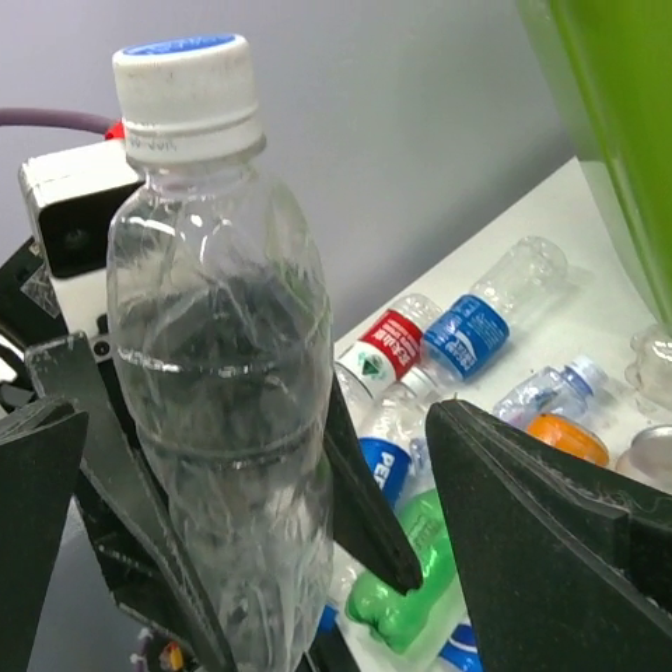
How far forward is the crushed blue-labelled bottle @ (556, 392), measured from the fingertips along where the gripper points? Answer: ~20.9 centimetres
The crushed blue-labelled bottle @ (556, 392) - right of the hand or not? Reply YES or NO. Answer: YES
